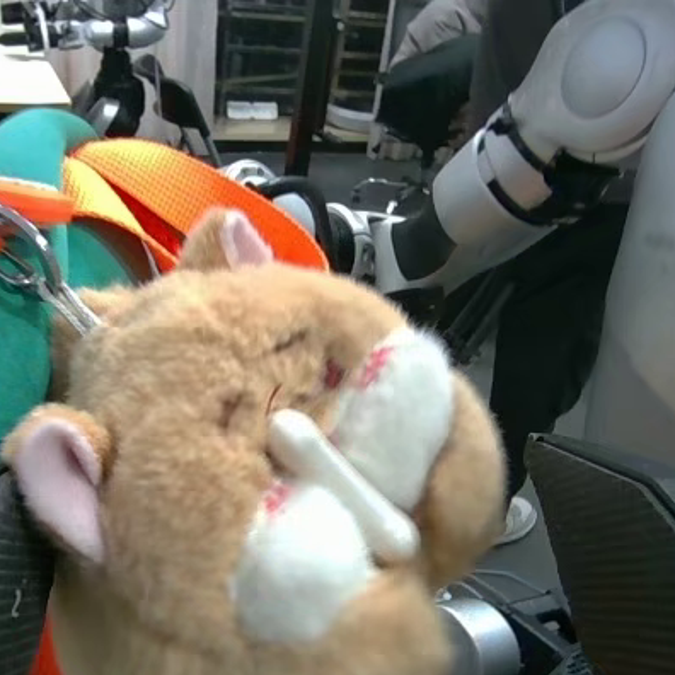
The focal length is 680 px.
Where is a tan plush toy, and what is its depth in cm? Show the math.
Location: (263, 469)
Endpoints: (49, 404), (443, 635)
Size in the image = √((443 - 49)² + (635 - 404)²) = 457 px
Real size ≈ 5.9 cm
Depth = focal length × real size / size in the image = 680 × 5.9 / 457 = 8.8 cm
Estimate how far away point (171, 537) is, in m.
0.08
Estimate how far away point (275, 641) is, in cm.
7.8
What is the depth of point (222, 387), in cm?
8.9
